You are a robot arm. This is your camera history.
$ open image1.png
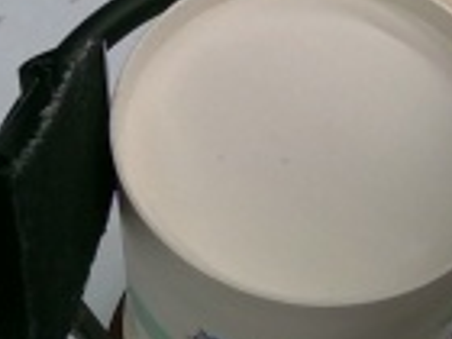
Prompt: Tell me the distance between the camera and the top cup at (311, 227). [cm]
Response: 8.7cm

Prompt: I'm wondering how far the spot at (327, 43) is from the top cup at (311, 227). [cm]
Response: 2.9cm

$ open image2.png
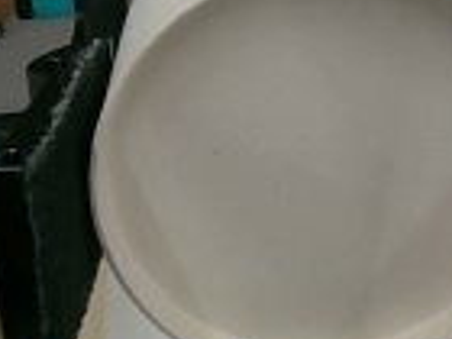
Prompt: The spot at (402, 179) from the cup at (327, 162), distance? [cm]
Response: 0.9cm

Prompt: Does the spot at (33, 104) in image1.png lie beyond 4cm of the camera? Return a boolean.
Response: true

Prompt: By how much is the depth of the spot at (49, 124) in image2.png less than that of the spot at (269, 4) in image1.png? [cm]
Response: 2.6cm

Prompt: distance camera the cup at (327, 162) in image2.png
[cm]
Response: 8.0cm

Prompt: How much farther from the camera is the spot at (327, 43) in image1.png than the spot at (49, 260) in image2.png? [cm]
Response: 2.3cm

